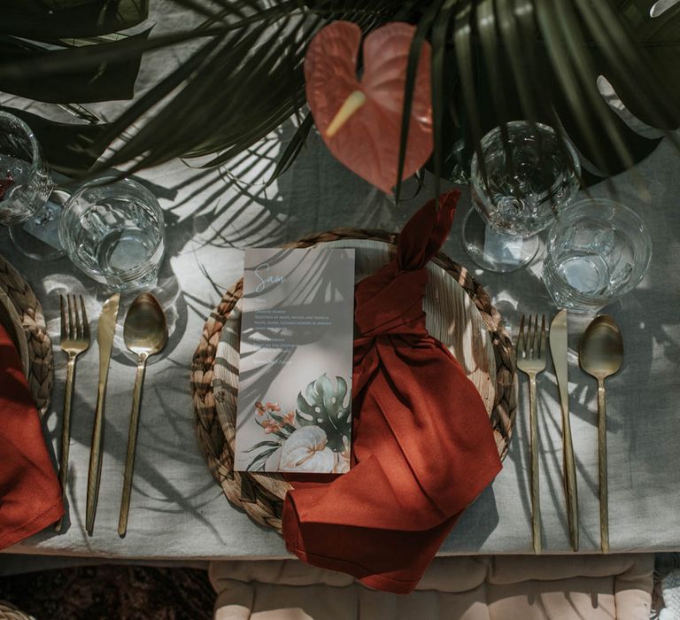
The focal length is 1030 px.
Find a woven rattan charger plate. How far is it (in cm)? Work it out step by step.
Location: (444, 321)
Opposite edges: (197, 420), (494, 311)
Size in pixels = sqrt((494 - 197)**2 + (420 - 311)**2) = 316 px
Physical size ~ 28.1 cm
Distance = focal length * physical size / size in pixels = 1030 * 28.1 / 316 = 91.6 cm
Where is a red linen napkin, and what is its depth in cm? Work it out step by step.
Location: (397, 432)
Opposite edges: (372, 585), (439, 198)
Size in pixels = sqrt((439 - 372)**2 + (585 - 198)**2) = 393 px
Physical size ~ 33.2 cm
Distance = focal length * physical size / size in pixels = 1030 * 33.2 / 393 = 87.0 cm
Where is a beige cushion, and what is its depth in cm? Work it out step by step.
Location: (444, 589)
Opposite edges: (217, 592), (649, 585)
Size in pixels = sqrt((649 - 217)**2 + (592 - 585)**2) = 432 px
Physical size ~ 42.7 cm
Distance = focal length * physical size / size in pixels = 1030 * 42.7 / 432 = 101.8 cm
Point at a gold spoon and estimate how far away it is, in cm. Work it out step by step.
Location: (144, 346)
Opposite edges: (121, 538), (148, 293)
Size in pixels = sqrt((148 - 121)**2 + (538 - 293)**2) = 246 px
Physical size ~ 22.6 cm
Distance = focal length * physical size / size in pixels = 1030 * 22.6 / 246 = 94.6 cm
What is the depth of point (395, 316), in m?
0.893
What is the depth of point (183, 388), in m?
0.949
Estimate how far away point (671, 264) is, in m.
0.966
